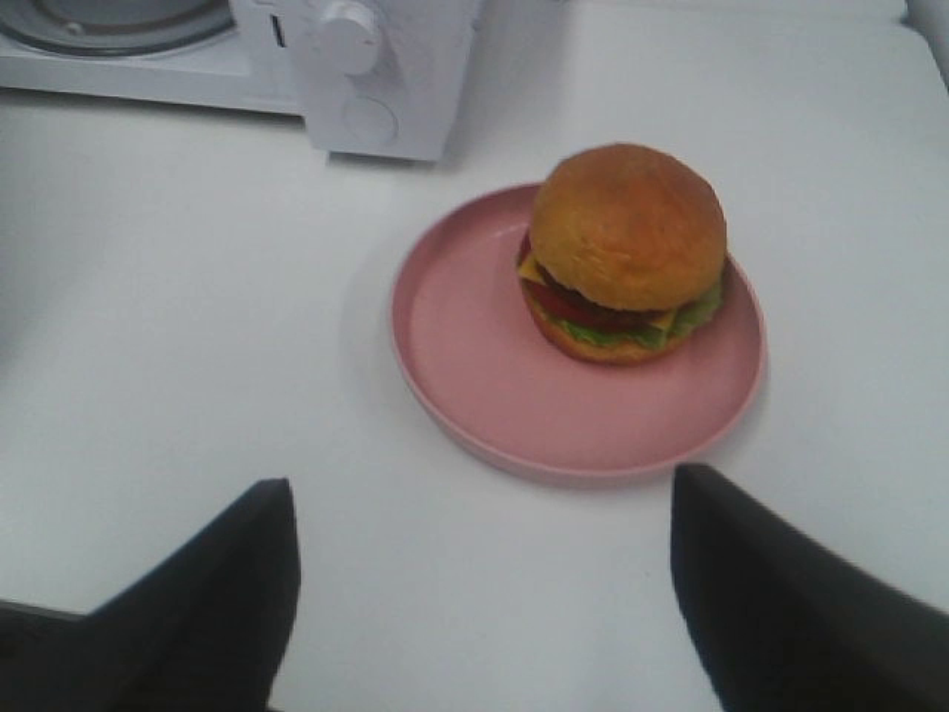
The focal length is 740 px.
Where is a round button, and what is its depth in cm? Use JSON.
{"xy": [350, 33], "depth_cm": 42.0}
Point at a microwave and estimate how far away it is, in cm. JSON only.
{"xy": [371, 70], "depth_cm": 45.7}
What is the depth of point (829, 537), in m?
0.37
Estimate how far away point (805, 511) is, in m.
0.38
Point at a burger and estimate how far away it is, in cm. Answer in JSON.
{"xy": [620, 255], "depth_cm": 36.4}
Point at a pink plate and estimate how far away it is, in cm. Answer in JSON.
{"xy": [549, 416], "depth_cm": 40.6}
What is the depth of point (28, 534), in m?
0.37
